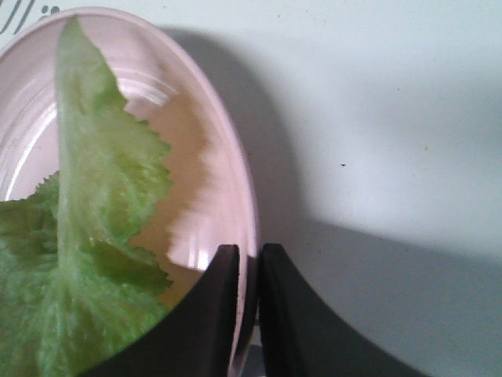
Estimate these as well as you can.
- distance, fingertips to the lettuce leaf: 68 mm
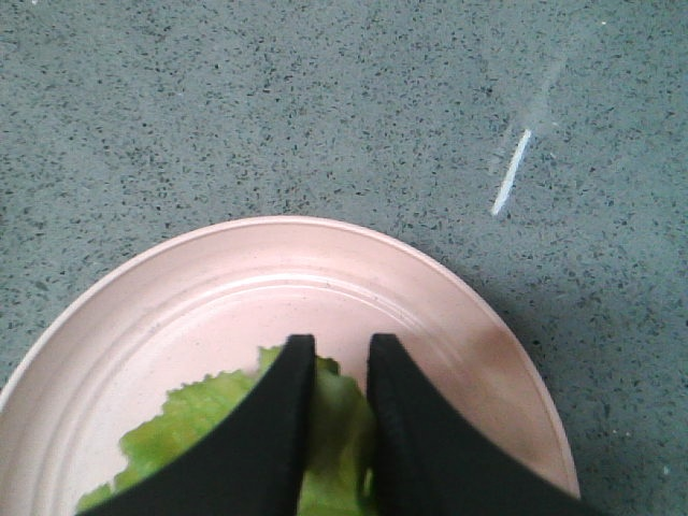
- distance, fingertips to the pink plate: 113 mm
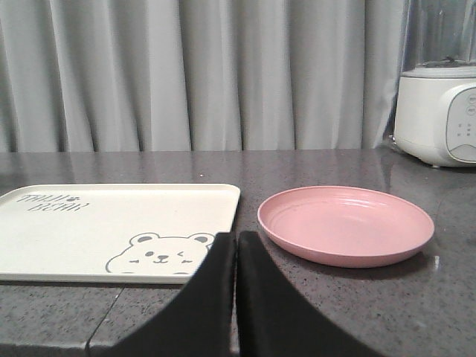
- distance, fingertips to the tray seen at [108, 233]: 384 mm
